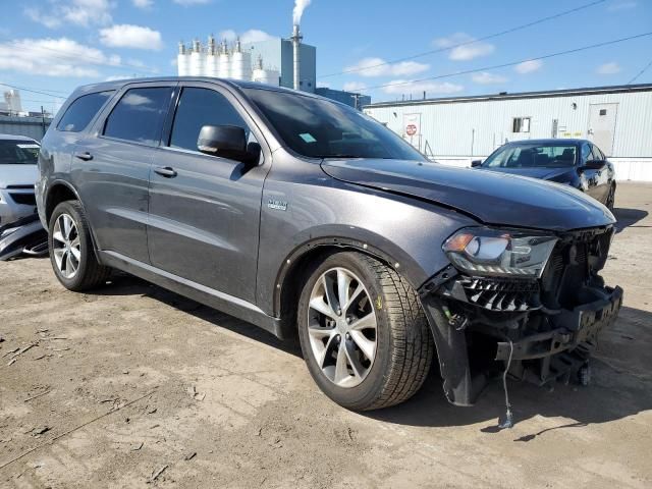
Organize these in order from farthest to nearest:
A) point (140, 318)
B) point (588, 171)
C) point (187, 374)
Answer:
point (588, 171) → point (140, 318) → point (187, 374)

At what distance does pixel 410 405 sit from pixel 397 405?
7 centimetres

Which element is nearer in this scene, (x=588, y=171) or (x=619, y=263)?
(x=619, y=263)

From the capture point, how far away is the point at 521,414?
9.17 ft

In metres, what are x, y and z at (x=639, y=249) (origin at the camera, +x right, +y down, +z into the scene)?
(4.53, 0.07, 7.46)

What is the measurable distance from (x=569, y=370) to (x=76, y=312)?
371 cm

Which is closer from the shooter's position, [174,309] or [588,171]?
[174,309]

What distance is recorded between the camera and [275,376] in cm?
317

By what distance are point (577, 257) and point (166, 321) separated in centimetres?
299

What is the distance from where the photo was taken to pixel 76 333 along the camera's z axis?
12.5 ft

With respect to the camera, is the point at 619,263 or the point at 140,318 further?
the point at 619,263

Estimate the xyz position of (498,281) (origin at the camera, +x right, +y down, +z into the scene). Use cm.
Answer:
(76, 16, 226)

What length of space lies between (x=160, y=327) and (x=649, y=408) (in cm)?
328

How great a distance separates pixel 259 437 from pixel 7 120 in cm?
3991

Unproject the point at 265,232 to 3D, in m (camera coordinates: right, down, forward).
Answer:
(-0.35, -0.07, 2.97)

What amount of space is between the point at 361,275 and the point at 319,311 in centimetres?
38

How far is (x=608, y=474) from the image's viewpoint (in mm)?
2281

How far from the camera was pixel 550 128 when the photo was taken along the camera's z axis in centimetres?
2931

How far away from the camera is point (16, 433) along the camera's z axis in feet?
8.16

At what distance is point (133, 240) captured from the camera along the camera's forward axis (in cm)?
395

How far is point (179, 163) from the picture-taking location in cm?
351

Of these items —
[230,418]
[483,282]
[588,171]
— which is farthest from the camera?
[588,171]

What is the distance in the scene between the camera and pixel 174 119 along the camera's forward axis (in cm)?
377
